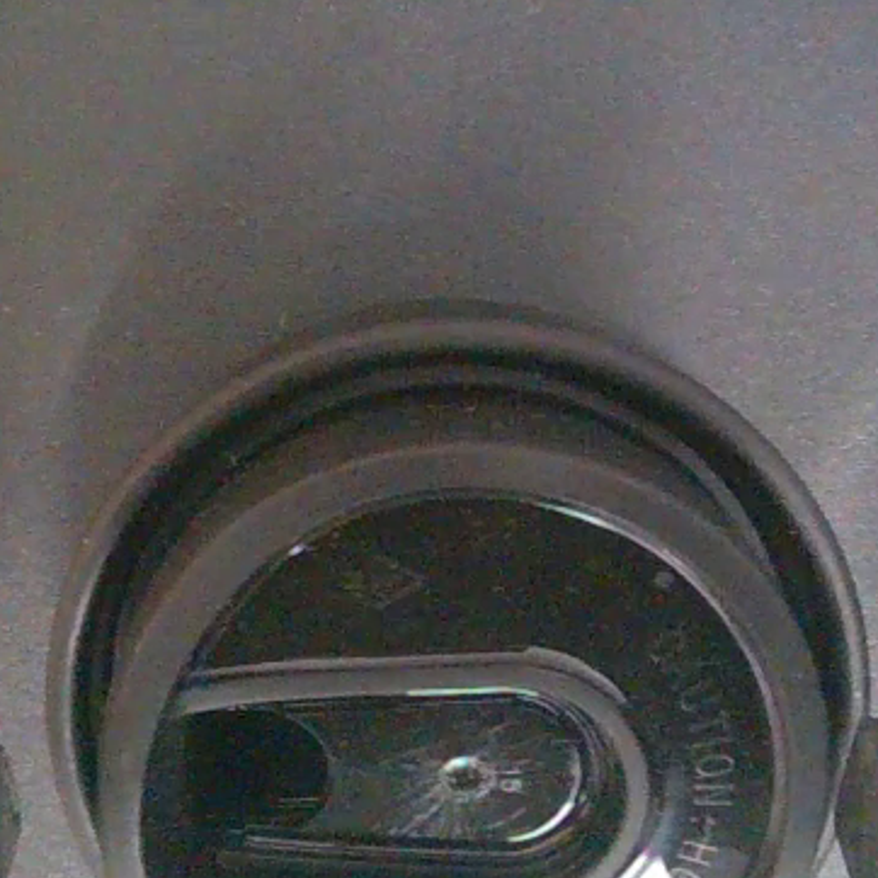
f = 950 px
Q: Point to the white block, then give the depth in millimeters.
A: No white block visible.
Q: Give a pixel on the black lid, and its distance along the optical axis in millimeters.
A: [459, 682], 86 millimeters
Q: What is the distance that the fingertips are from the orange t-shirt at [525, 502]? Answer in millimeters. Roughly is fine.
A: No orange t-shirt in this image.
